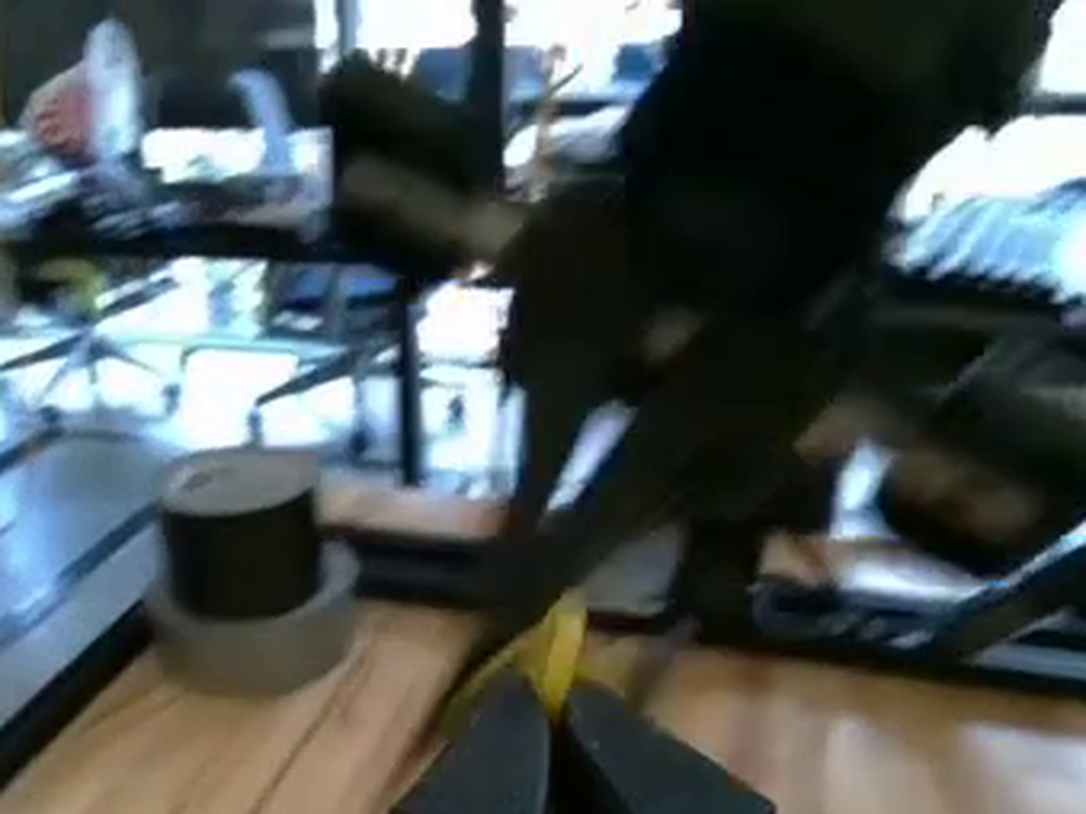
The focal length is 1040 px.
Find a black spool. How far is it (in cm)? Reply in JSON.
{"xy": [238, 495], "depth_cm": 64.5}
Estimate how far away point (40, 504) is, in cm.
307.6
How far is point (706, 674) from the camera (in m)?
0.688
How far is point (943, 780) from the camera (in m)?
0.592
